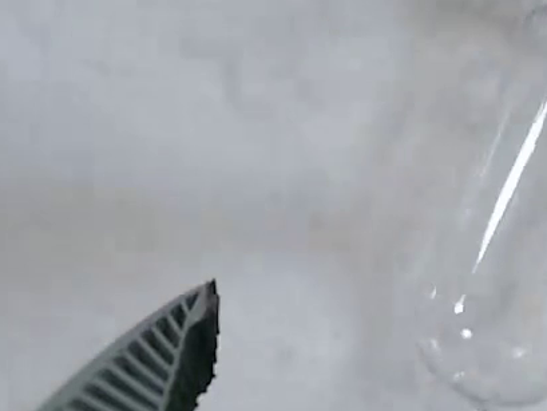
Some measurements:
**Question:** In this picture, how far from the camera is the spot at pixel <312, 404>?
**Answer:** 18.3 cm

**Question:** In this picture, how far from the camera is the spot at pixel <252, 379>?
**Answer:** 18.2 cm

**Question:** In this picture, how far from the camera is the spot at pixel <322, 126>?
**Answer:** 17.5 cm

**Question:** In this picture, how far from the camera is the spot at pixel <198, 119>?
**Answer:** 17.5 cm

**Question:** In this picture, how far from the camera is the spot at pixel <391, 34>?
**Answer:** 17.2 cm

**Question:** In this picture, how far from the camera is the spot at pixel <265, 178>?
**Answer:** 17.7 cm

